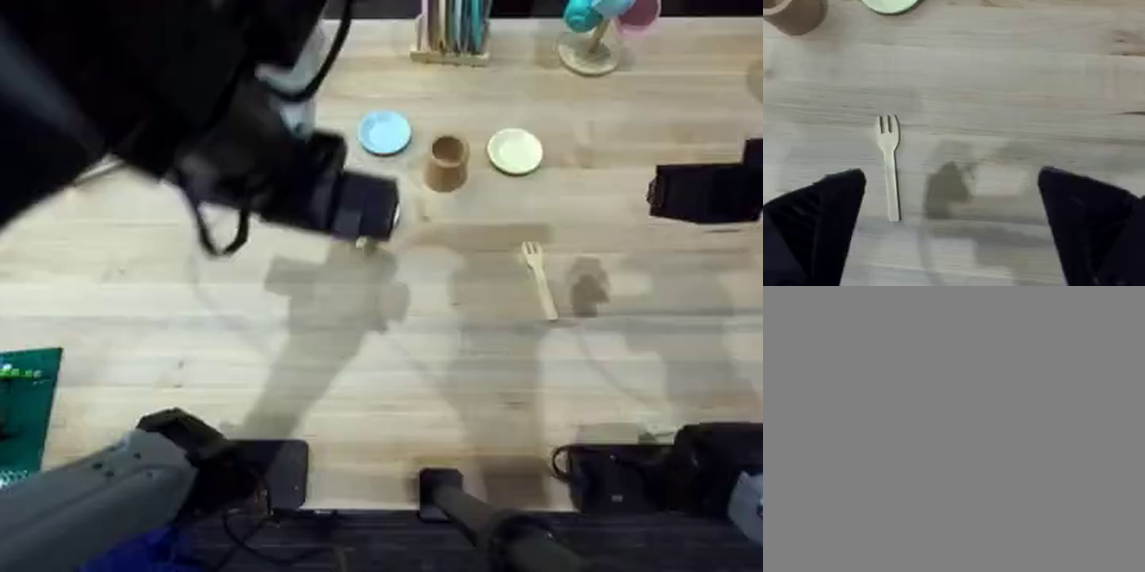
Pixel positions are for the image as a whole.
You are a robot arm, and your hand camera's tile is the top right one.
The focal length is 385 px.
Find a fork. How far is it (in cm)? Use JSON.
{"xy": [888, 161], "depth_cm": 40.4}
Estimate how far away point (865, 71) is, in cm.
41.4
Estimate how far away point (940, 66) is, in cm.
40.7
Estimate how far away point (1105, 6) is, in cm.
39.5
